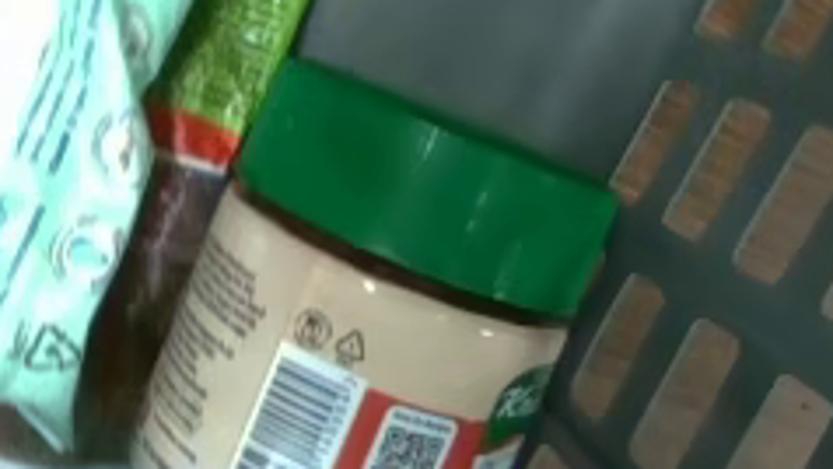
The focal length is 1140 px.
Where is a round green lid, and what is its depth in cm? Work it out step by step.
Location: (397, 180)
Opposite edges: (257, 122), (595, 265)
Size in the image = sqrt((595 - 257)**2 + (265 - 122)**2) = 367 px
Actual size ~ 6.1 cm
Distance from the camera = focal length * actual size / size in the image = 1140 * 6.1 / 367 = 18.9 cm
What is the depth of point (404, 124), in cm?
17.5
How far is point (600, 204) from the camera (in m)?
0.191
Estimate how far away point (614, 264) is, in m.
0.215
